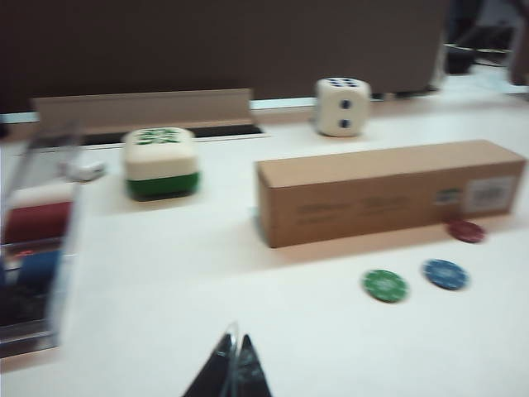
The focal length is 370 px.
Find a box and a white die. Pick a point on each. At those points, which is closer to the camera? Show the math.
Box: pixel (318, 198), depth ≈ 35.7 cm
White die: pixel (344, 98), depth ≈ 60.8 cm
Depths: 35.7 < 60.8
Closer to the camera: box
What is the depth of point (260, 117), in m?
0.724
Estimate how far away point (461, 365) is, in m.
0.260
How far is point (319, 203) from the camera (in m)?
0.360
